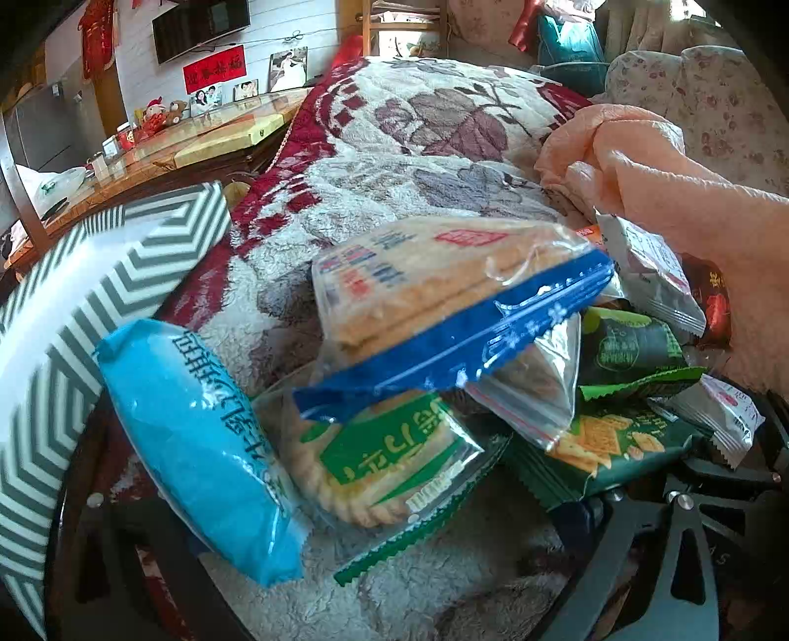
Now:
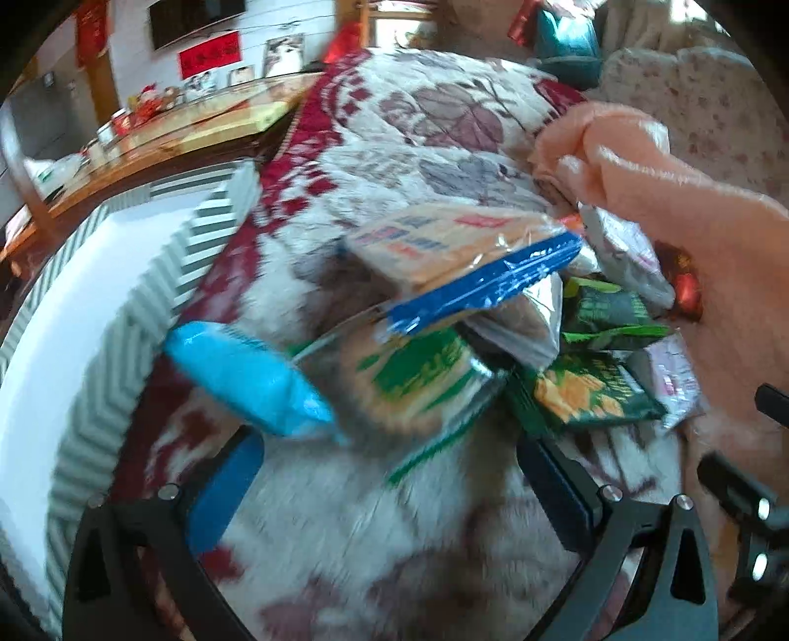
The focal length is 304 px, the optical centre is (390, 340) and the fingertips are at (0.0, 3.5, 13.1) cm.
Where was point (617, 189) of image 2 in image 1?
[634, 195]
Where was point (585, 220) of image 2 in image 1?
[604, 231]
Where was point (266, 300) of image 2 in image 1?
[220, 338]
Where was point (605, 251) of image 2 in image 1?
[630, 270]
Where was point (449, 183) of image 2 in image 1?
[447, 194]
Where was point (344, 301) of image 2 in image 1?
[305, 341]
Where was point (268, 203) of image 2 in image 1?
[246, 221]
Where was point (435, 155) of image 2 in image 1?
[432, 164]
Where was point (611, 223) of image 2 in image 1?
[634, 235]
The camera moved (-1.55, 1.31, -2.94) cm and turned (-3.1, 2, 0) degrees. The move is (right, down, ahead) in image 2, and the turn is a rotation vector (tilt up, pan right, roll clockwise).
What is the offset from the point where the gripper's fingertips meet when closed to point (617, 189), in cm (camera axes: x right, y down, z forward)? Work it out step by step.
Same point in image 1: (634, 195)
Lens distortion: too large to triangulate
Depth by eye ~ 18.6 cm
Right of the camera ~ 19.9 cm
Down from the camera ~ -13.3 cm
Offset = (right, down, depth) - fingertips = (19.9, -13.3, 18.6) - (0.0, 3.5, 13.1) = (19.9, -16.8, 5.5) cm
Would closing now pinch that exact spot? no
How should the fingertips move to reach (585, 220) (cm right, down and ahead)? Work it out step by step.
Same point in image 1: (604, 231)
Lens distortion: too large to triangulate
Depth by eye ~ 15.9 cm
Right of the camera ~ 12.9 cm
Down from the camera ~ -8.0 cm
Offset = (right, down, depth) - fingertips = (12.9, -8.0, 15.9) - (0.0, 3.5, 13.1) = (12.9, -11.5, 2.8) cm
Would closing now pinch that exact spot? no
